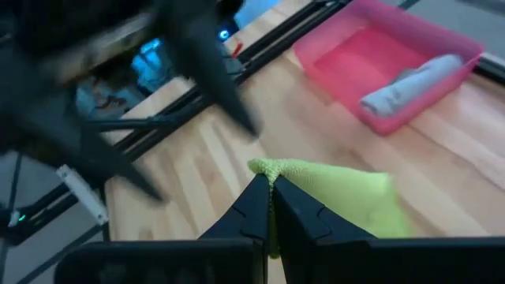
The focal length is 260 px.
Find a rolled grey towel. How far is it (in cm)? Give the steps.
Position in the image: (410, 83)
Opposite edges: (369, 111), (460, 57)
Apparent size = √((460 - 369)² + (111 - 57)²) = 106 px
True size ≈ 15.8 cm
Distance = focal length · true size / apparent size = 260 · 15.8 / 106 = 38.8 cm
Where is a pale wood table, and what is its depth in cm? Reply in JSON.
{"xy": [488, 158], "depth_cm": 36.2}
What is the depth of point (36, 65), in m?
0.11
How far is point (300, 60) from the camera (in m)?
0.54
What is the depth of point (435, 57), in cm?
41.1
